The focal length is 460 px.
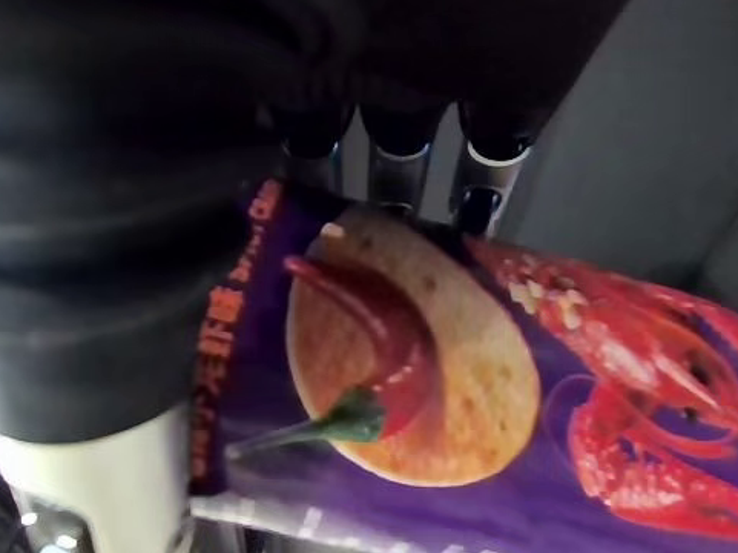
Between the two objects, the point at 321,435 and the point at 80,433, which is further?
the point at 321,435

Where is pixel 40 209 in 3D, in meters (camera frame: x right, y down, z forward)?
(-0.031, -0.006, 0.042)

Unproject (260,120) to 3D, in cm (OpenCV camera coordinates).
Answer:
(-1.5, -2.1, 6.4)

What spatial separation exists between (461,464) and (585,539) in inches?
1.07

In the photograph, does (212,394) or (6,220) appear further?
(212,394)

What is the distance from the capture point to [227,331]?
3.30 inches

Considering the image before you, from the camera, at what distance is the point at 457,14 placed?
3.03 inches

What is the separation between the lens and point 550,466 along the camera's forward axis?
0.299 ft

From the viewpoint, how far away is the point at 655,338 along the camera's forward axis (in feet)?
0.352

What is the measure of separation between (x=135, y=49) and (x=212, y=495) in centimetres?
6.9

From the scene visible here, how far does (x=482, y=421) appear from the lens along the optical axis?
0.299 feet

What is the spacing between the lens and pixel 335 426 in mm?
81

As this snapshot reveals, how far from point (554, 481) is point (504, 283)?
0.134ft

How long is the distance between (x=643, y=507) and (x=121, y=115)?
0.352 ft

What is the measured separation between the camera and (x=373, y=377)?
8.7 cm

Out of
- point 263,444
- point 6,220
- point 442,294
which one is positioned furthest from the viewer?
point 442,294

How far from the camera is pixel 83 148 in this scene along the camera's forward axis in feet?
0.139
